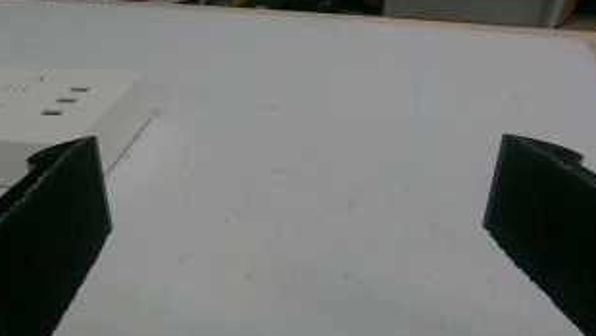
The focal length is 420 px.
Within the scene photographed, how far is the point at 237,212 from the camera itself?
0.19m

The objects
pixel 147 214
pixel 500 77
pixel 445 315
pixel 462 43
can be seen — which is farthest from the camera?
pixel 462 43

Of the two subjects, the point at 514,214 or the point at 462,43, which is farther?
the point at 462,43

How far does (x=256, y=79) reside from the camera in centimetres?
31.4

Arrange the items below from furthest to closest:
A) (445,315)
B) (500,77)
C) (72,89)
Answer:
(500,77) → (72,89) → (445,315)

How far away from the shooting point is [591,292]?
72mm

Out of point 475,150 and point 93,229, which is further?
point 475,150

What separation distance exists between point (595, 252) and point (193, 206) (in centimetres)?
15.9

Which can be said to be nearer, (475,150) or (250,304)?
(250,304)

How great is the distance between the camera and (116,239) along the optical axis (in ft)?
0.58

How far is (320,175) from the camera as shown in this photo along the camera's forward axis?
0.22 meters

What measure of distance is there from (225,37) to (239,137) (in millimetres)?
183

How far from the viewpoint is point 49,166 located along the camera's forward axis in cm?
7.1

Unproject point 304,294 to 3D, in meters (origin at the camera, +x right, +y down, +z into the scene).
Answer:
(0.002, 0.047, 0.156)

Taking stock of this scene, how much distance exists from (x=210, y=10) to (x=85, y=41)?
0.14m

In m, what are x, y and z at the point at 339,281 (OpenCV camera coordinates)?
(0.016, 0.044, 0.161)

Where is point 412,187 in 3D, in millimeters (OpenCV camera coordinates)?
(56, 10, 210)

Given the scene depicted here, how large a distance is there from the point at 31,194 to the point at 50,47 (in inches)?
15.28

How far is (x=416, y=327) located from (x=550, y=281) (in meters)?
0.07

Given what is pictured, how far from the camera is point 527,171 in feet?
0.28

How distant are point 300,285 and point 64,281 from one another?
0.10 m

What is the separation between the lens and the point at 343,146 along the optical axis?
0.783 ft

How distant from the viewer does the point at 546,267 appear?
0.08m
